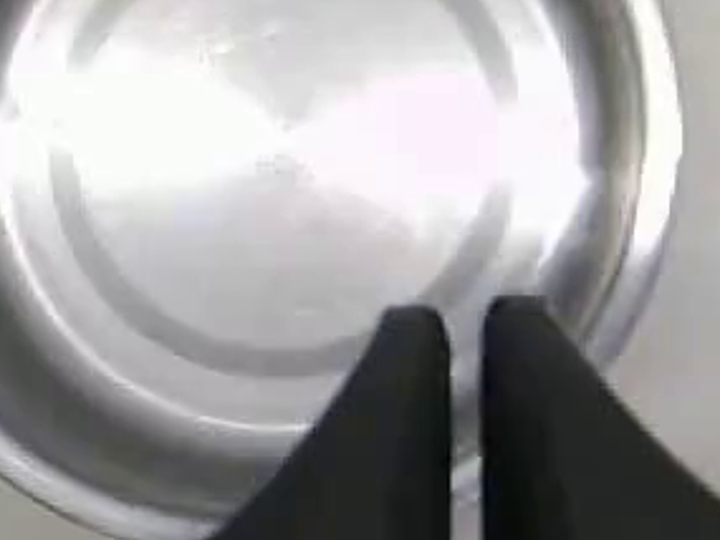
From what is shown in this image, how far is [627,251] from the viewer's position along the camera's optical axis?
27.0cm

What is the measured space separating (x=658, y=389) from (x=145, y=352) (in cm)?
12.4

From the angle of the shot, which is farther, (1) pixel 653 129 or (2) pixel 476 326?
(2) pixel 476 326

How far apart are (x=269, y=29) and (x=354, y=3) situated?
22mm

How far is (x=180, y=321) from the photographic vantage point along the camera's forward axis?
309mm

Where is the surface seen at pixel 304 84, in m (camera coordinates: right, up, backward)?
(-0.014, 0.045, -0.303)

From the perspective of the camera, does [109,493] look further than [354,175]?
No

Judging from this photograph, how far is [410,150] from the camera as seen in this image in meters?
0.302

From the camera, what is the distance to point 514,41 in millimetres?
296

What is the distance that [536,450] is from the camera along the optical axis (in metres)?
0.089

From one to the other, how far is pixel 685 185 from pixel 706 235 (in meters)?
0.013

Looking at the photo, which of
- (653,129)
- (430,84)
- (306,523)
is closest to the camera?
(306,523)

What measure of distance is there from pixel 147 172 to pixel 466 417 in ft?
0.320

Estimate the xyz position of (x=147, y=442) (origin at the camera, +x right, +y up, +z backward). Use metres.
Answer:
(-0.048, -0.039, -0.296)

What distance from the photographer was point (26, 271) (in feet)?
1.008

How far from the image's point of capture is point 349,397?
0.323 feet

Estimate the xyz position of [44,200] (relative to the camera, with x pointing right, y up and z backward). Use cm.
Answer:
(-7.7, 1.7, -30.9)

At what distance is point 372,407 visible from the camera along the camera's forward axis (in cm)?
9.6

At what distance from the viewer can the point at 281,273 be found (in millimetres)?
307

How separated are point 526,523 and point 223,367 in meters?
0.228

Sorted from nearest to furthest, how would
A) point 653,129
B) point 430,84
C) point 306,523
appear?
point 306,523 → point 653,129 → point 430,84

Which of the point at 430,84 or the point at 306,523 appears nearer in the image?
the point at 306,523

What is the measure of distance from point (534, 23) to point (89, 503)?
0.482ft
